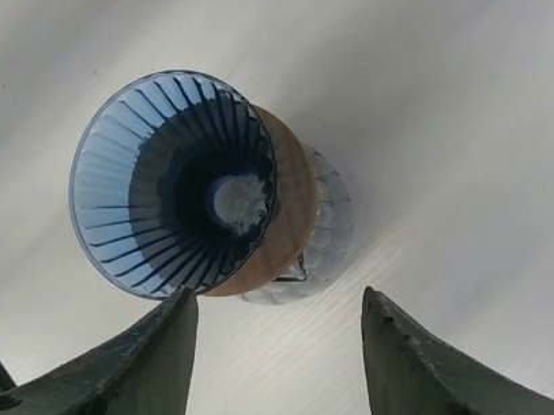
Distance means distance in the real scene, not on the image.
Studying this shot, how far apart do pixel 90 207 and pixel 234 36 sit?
0.205 m

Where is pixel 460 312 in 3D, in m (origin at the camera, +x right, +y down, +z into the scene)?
(0.115, 0.066, 0.328)

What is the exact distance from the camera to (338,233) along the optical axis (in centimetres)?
33.6

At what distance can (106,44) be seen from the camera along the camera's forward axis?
0.427 meters

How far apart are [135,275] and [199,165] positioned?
0.067 metres

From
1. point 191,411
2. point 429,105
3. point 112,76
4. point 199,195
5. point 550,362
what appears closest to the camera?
point 199,195

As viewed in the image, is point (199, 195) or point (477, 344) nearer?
point (199, 195)

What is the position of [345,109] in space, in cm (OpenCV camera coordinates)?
(4.6, -6.6, 36.4)

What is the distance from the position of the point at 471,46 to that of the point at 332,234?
0.151m

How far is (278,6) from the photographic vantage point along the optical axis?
1.269 ft

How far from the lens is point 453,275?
332 mm

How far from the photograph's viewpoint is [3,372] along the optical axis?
0.428 m

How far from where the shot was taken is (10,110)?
448mm

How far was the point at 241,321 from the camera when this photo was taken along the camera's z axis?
1.215ft

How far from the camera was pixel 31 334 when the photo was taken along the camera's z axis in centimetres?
42.1

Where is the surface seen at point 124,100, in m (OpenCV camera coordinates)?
(-0.065, -0.046, 0.233)

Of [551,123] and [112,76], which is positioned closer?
[551,123]

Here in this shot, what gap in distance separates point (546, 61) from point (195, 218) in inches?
9.32

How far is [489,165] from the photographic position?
1.091 ft

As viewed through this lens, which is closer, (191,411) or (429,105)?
(429,105)

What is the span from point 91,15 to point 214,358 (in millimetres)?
286

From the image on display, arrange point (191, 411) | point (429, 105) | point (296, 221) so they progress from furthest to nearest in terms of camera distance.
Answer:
point (191, 411), point (429, 105), point (296, 221)

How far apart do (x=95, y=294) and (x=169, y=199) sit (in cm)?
17.5
